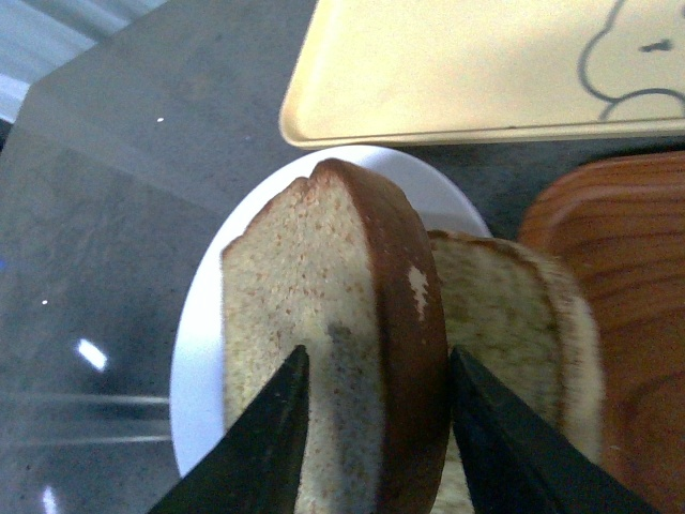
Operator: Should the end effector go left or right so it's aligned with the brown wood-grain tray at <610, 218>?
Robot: Right.
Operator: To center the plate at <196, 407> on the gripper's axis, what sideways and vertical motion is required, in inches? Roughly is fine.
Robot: 4 inches to the left, then 5 inches down.
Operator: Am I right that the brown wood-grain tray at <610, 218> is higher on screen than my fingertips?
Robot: Yes.
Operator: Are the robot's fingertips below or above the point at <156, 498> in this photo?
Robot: Above.
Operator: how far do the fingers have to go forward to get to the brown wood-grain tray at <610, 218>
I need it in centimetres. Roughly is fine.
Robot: 7 centimetres.
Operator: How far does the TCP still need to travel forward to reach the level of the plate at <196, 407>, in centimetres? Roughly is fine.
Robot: 10 centimetres.
